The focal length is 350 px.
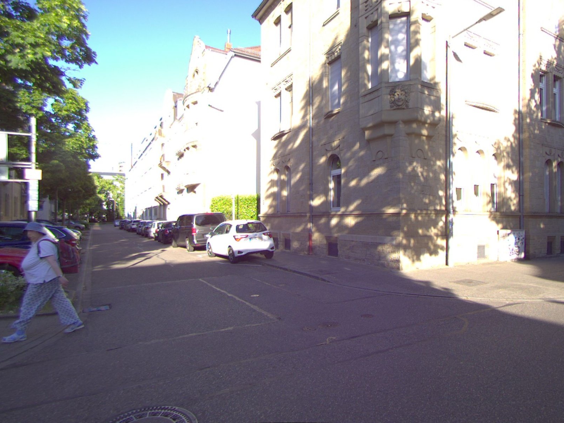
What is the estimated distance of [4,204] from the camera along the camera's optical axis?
115 ft

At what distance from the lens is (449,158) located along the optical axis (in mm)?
11245

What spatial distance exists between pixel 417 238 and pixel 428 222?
0.69 metres

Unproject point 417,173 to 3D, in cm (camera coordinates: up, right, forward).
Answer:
(113, 419, 1058)

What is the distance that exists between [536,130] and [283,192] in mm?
10662

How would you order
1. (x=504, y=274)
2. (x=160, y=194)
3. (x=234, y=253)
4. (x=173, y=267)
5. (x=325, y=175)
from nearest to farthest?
(x=504, y=274) → (x=173, y=267) → (x=234, y=253) → (x=325, y=175) → (x=160, y=194)

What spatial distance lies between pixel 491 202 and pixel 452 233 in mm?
2926

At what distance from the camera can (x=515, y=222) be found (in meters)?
13.1

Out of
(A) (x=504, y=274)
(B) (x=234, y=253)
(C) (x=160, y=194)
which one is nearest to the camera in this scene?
(A) (x=504, y=274)

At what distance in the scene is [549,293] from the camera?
7221 mm

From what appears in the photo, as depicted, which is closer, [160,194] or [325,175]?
[325,175]

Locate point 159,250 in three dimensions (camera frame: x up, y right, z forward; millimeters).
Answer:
(-1813, -5902, 16959)

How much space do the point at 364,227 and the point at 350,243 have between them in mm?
811

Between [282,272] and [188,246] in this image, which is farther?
[188,246]

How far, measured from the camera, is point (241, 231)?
1263 centimetres

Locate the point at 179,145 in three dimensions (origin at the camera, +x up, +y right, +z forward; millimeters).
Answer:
(6575, -10666, 36574)

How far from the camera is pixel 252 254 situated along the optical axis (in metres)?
14.0

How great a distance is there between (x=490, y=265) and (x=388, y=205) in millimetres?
3642

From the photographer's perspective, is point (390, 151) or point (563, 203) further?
point (563, 203)

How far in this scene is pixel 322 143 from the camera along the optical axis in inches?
531

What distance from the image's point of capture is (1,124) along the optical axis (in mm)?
16628

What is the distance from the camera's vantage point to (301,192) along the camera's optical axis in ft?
47.5

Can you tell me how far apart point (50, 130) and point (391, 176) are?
1553cm
